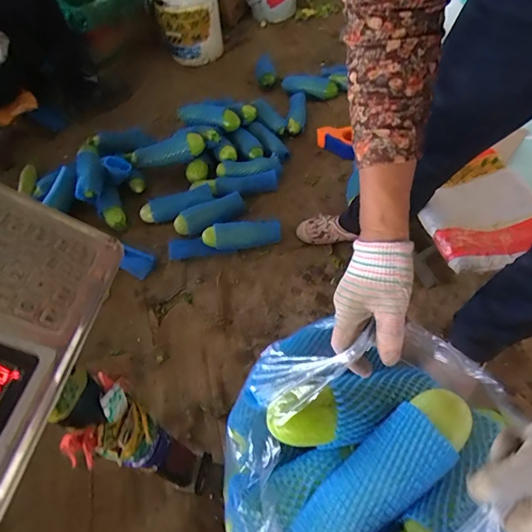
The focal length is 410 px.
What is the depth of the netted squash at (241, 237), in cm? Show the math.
Endpoints: (201, 239), (281, 232)
Physical size ~ 21.2 cm
Size in the image = sqrt((281 - 201)**2 + (239 - 232)**2) = 80 px
Distance = focal length * physical size / size in the image = 410 * 21.2 / 80 = 108.7 cm
